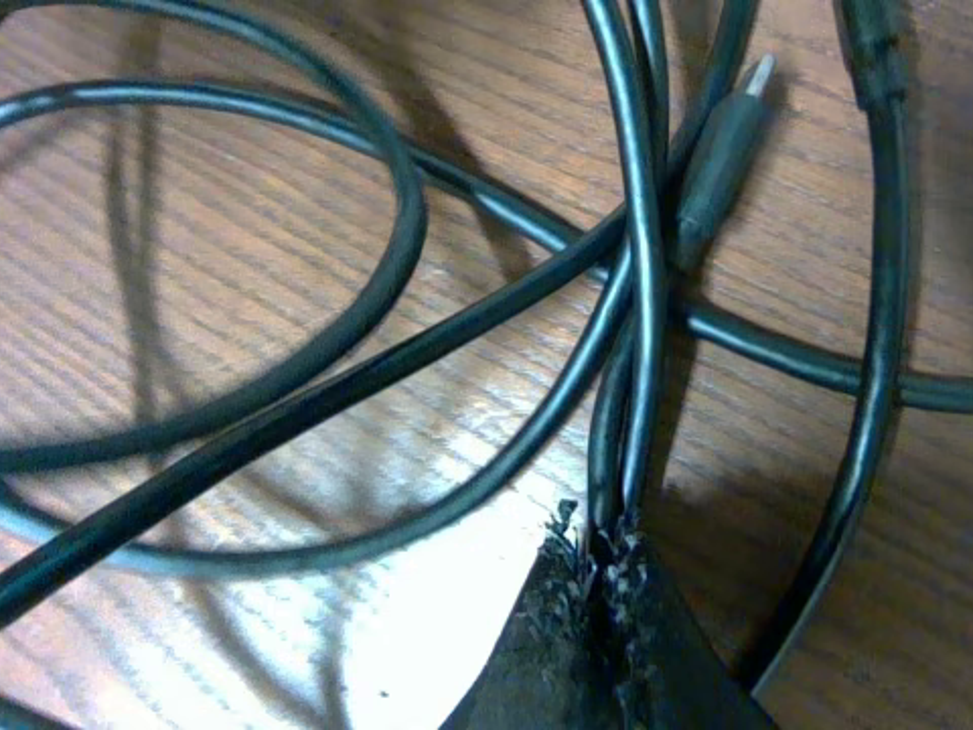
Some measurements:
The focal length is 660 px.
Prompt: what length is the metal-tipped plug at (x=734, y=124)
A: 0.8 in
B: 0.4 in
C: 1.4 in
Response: C

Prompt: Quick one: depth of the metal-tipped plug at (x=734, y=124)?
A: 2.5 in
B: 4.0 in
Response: B

